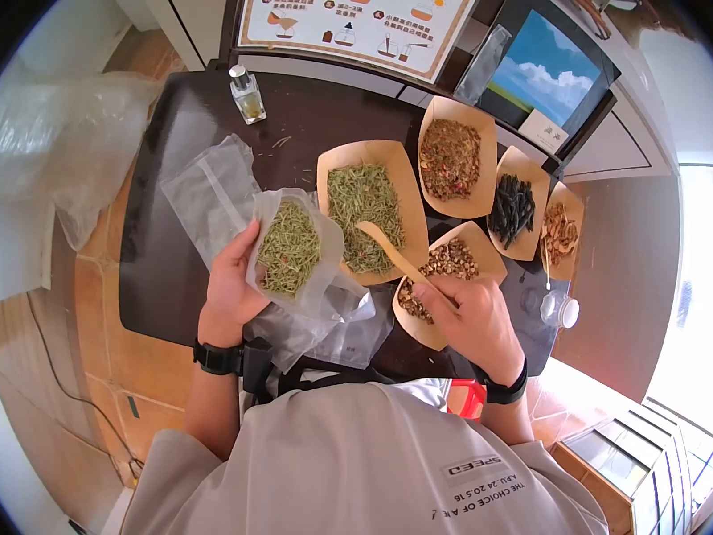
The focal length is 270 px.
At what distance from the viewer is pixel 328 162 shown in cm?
31.2

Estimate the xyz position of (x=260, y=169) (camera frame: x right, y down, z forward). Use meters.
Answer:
(-0.121, -0.125, 0.315)

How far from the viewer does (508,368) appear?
233 mm

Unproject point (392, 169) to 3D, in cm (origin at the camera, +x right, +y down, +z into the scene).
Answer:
(4.6, -12.8, 34.0)

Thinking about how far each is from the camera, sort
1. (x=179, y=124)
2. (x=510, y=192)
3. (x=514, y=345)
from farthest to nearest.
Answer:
(x=179, y=124), (x=510, y=192), (x=514, y=345)

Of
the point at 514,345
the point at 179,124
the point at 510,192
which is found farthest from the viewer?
the point at 179,124

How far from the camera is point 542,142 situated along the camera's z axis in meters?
0.378

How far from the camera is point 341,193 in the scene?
1.072 feet

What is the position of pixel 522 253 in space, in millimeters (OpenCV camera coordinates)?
(257, -26, 370)

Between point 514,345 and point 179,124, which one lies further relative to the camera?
point 179,124

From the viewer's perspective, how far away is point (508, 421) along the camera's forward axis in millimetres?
255

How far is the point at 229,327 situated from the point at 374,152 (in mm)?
276

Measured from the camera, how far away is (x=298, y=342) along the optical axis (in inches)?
13.20

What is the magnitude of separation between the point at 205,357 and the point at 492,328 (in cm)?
31.9

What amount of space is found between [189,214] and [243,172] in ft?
0.288

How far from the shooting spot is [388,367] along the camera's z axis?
0.390m

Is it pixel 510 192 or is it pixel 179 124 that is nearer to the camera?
pixel 510 192

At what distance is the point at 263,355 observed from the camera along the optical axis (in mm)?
304

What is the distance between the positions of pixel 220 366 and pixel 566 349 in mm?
1795

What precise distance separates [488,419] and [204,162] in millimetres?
497

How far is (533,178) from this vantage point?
38.1cm

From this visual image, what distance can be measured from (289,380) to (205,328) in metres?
0.146
